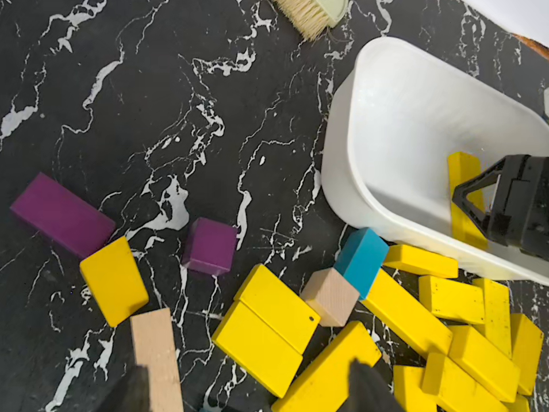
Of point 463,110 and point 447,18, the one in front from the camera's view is point 463,110.
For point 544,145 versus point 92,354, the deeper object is point 544,145.
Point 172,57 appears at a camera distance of 32.0 cm.
